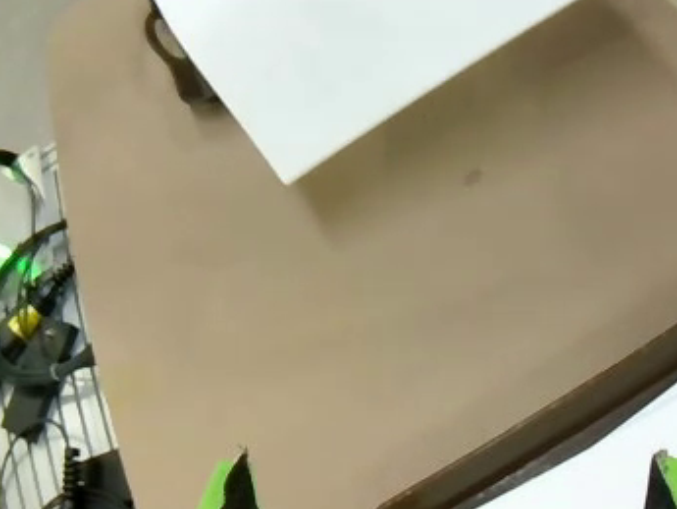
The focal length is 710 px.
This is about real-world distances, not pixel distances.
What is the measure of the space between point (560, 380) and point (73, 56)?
71.3 cm

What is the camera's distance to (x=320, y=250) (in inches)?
22.26

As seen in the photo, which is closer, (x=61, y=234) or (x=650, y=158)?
(x=650, y=158)

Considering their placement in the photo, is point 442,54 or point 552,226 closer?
point 442,54

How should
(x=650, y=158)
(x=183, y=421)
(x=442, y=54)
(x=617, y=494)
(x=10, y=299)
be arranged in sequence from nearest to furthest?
(x=617, y=494) < (x=442, y=54) < (x=650, y=158) < (x=183, y=421) < (x=10, y=299)

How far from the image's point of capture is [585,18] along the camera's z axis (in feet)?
1.892

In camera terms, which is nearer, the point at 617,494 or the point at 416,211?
the point at 617,494

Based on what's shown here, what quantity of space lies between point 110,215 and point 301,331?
26.0 centimetres

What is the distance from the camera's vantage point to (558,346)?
18.04 inches

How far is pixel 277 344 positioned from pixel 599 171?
0.277 meters

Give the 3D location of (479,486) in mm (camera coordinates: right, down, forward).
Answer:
(86, 147, 426)

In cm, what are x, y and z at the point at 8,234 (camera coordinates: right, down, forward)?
(-43.9, -2.6, 87.5)

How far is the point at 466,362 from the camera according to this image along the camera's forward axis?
18.84 inches

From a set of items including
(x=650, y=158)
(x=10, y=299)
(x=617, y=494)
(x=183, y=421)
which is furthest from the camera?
(x=10, y=299)

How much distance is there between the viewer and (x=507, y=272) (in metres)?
0.497

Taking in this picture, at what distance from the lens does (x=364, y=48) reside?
45.7 centimetres

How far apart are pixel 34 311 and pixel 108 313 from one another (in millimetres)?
265

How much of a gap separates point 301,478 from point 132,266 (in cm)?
26.5

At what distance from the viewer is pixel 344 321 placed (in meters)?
0.528

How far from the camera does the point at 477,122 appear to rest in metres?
0.566

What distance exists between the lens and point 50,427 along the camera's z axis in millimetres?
766

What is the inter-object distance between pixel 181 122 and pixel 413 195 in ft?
0.902

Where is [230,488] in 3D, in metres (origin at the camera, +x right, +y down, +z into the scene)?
(-0.022, 0.045, 0.134)
